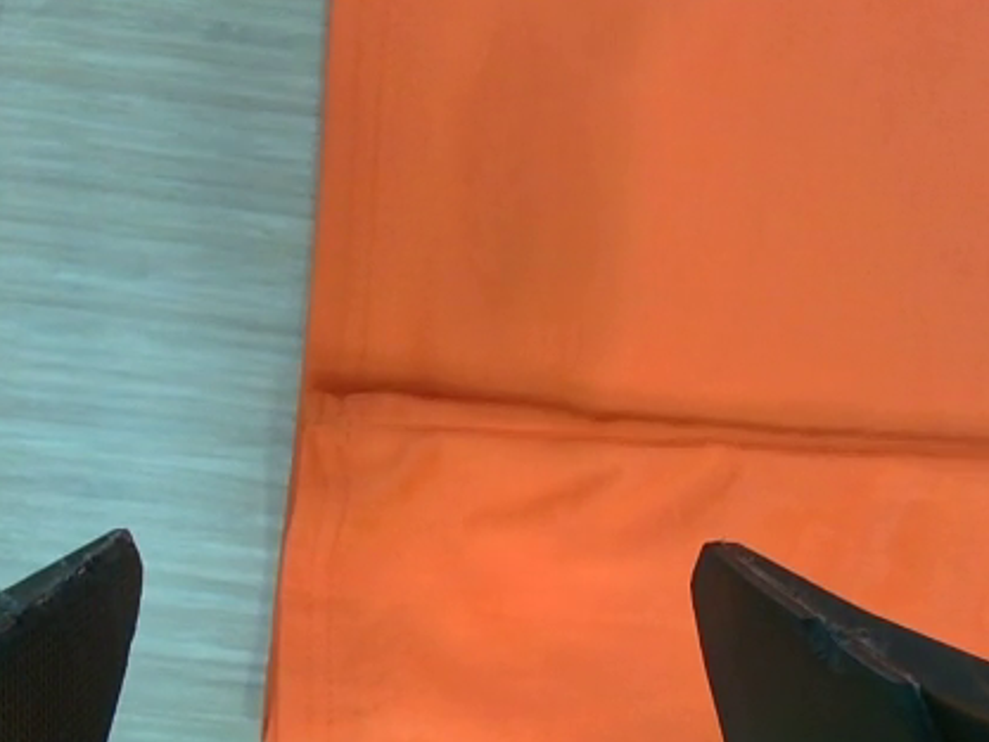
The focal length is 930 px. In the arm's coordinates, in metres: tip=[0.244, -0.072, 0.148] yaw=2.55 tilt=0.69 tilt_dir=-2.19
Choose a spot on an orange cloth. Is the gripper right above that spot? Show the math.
Orange cloth: pixel (762, 212)
Where the gripper would land: (417, 422)
Error right in the image: about 0.101 m
Error up in the image: about 0.063 m
Image right, in the arm's axes = (cos(yaw), sin(yaw)) = (cos(2.55), sin(2.55)) = (-0.830, 0.558)
Image up, in the arm's axes = (-sin(yaw), cos(yaw)) = (-0.558, -0.830)
Move = error right * image right + error up * image up = 0.101 * (-0.830, 0.558) + 0.063 * (-0.558, -0.830) = (-0.119, 0.004) m
Goal = tip + move = (0.244, -0.072) + (-0.119, 0.004) = (0.125, -0.068) m
Distance to move = sqrt((-0.119)^2 + 0.004^2) = 0.119 m
Lined up (within 0.02 m)? 0.119 >= 0.02, so no
